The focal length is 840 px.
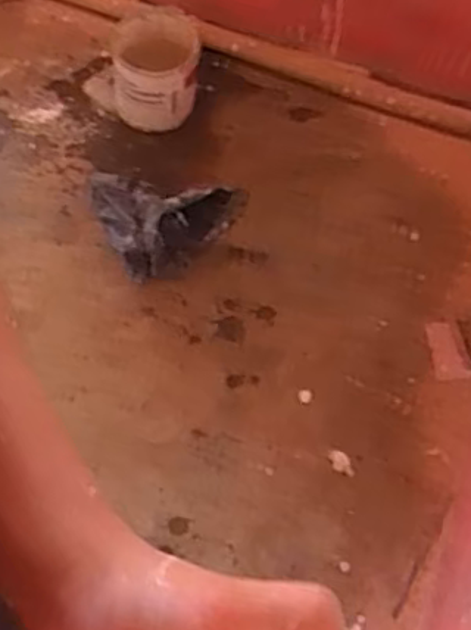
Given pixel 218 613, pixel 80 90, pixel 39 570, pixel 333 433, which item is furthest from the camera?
pixel 80 90

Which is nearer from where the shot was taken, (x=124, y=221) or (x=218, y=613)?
(x=218, y=613)

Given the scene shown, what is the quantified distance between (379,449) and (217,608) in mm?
1288

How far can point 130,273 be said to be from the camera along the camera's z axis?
1.636 metres

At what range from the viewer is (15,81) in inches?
73.44

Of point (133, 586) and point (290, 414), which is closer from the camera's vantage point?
point (133, 586)

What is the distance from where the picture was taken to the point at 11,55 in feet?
6.205

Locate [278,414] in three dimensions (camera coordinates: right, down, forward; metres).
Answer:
(0.076, 0.176, 1.577)

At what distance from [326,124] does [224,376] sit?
2.162 ft

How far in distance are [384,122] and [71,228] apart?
75.4cm

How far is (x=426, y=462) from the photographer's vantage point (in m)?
1.553

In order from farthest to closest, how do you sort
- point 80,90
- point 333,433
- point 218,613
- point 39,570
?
point 80,90 > point 333,433 > point 39,570 > point 218,613

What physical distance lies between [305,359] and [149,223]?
39.6 centimetres

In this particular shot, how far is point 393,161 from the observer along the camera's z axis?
6.135 ft

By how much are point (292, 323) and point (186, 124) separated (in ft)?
1.714

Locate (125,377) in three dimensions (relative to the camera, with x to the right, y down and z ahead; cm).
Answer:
(-20.7, 11.5, 158.9)

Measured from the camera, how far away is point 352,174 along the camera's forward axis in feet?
6.089

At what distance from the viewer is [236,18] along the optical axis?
6.437ft

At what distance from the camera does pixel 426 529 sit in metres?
1.486

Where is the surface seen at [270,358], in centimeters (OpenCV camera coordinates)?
(6.3, 7.9, 163.4)

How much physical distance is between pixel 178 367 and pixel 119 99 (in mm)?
638

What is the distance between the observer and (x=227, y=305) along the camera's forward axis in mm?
1667

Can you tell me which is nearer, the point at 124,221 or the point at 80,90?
the point at 124,221
